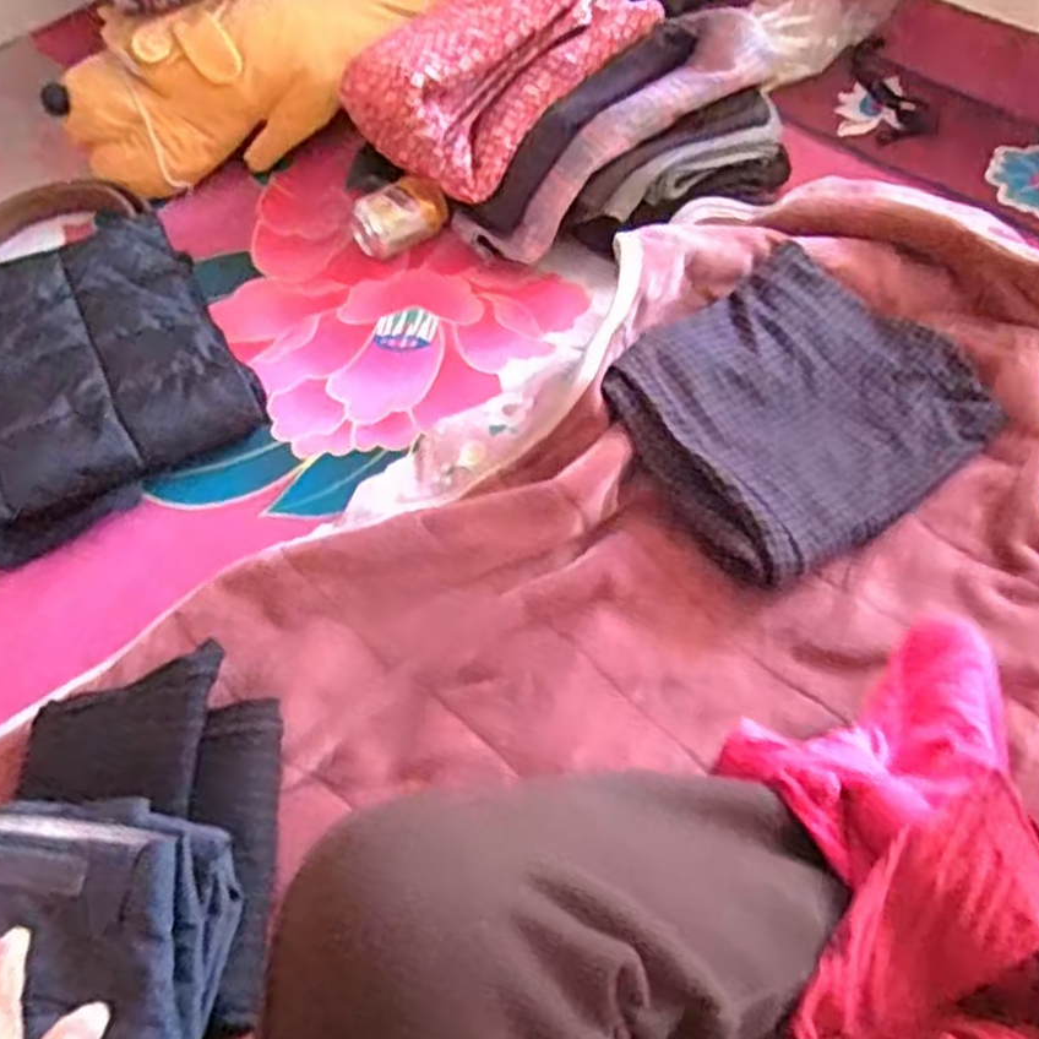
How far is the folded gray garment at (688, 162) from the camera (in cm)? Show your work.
Edge pixels: (559, 228), (785, 148)
Actual size ≈ 25.0 cm
Apparent size = √((785 - 559)² + (228 - 148)²) = 240 px
Focal length ≈ 960 px
Distance from the camera = focal length × actual size / apparent size = 960 × 25.0 / 240 = 100.0 cm
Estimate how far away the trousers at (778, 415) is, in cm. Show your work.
Edge pixels: (682, 525), (952, 343)
Actual size ≈ 27.4 cm
Apparent size = √((952 - 682)² + (525 - 343)²) = 326 px
Distance from the camera = focal length × actual size / apparent size = 960 × 27.4 / 326 = 80.7 cm
